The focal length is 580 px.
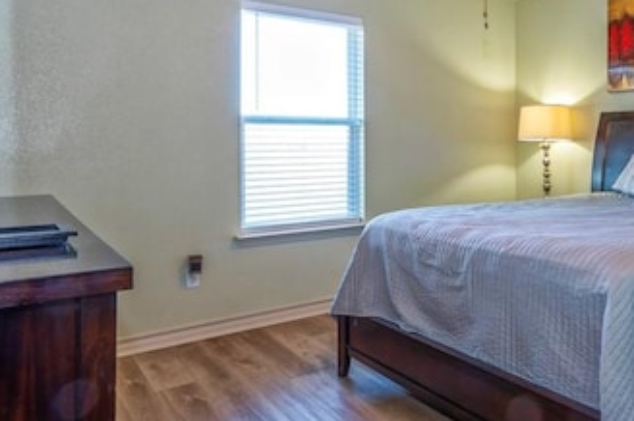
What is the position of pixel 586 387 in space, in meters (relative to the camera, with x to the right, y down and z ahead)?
(0.80, 0.53, 1.68)

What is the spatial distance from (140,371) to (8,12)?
1.91m

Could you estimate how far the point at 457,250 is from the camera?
7.40 feet

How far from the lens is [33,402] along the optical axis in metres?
1.17

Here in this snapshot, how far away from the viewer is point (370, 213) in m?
4.23

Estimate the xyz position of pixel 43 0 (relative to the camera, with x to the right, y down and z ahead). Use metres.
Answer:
(-1.36, -1.09, 3.23)

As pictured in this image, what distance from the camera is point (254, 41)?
148 inches

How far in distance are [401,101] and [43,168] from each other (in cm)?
227

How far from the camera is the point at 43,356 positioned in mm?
1165

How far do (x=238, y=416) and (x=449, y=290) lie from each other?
109 centimetres

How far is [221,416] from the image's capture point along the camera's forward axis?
2.75 m

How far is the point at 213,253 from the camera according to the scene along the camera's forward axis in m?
3.78

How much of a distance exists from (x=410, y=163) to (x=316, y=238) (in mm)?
923

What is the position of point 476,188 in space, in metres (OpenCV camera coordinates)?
(1.34, -0.18, 4.72)

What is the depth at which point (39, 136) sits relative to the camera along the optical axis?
10.8 ft

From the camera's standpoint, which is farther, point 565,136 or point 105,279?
point 565,136

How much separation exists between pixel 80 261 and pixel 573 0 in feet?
13.8

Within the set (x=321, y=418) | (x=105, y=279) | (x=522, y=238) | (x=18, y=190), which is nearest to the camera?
(x=105, y=279)

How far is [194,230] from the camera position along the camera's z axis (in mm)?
3717

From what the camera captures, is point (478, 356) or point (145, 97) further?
point (145, 97)

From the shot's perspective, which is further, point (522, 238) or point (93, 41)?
point (93, 41)

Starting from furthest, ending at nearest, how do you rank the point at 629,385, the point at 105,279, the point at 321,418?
1. the point at 321,418
2. the point at 629,385
3. the point at 105,279

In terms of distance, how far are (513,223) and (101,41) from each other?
7.88 feet
